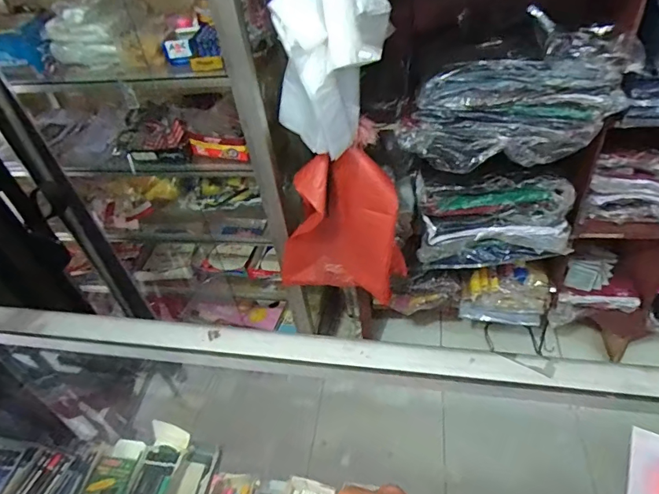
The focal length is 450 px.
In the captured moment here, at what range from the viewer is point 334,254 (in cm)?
117.0

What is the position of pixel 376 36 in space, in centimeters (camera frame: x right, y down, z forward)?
(7.9, -34.6, 72.7)

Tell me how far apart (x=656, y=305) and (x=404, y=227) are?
2.584ft

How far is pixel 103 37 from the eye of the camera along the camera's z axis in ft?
3.127

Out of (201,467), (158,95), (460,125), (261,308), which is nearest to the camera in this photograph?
(201,467)

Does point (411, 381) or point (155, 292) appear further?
point (155, 292)

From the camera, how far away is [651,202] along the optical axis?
1.036 metres

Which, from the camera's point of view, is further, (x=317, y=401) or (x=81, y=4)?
(x=81, y=4)

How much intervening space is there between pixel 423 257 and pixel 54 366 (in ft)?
2.648

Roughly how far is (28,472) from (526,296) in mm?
1208

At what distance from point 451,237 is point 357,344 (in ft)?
2.553

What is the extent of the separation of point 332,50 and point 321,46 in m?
0.021

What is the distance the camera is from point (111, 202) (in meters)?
1.417

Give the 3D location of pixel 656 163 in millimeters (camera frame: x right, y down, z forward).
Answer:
(726, -185, 971)

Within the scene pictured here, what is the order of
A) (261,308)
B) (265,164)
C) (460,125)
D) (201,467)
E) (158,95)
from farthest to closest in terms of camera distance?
(261,308), (158,95), (265,164), (460,125), (201,467)

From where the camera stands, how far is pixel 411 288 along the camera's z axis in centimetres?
137.3

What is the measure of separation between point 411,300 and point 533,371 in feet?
3.387

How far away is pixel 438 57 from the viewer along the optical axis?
101.4 cm

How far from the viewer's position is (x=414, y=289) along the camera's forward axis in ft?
4.523

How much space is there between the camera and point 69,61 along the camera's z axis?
1.044 meters

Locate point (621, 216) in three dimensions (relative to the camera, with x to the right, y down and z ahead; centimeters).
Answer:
(72.4, -7.5, 109.4)

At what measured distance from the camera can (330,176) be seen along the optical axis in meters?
1.021
